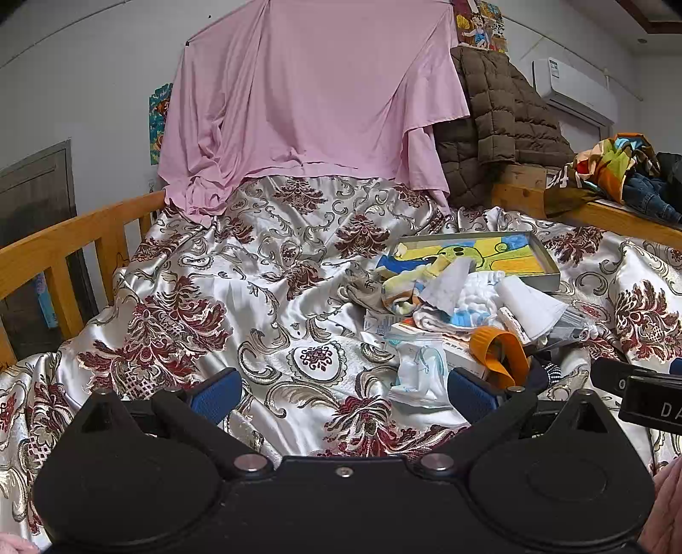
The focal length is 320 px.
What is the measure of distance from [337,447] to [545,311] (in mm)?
287

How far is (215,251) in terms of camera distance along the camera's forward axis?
618 mm

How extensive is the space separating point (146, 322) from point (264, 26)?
54.29 inches

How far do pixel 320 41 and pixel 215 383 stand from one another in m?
1.481

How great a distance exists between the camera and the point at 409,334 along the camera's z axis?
368 mm

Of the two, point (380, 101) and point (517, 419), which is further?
point (380, 101)

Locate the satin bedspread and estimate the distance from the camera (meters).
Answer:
[239,307], 0.412 meters

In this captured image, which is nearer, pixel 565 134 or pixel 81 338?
pixel 81 338

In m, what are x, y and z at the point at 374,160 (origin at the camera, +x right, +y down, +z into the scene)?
(0.122, -0.558, 1.241)

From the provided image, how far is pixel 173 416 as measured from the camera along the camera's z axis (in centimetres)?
7.4

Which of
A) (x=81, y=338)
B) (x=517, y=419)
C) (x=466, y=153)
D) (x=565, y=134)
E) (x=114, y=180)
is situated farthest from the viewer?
(x=565, y=134)

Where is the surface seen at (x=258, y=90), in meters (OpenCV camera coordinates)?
(-0.358, -0.848, 1.089)

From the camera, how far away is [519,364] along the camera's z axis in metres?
0.312

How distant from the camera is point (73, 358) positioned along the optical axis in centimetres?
24.3

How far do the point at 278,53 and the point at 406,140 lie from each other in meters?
0.670

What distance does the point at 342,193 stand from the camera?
3.161 ft

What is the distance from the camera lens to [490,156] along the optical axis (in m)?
0.871

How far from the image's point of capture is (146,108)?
3.419ft
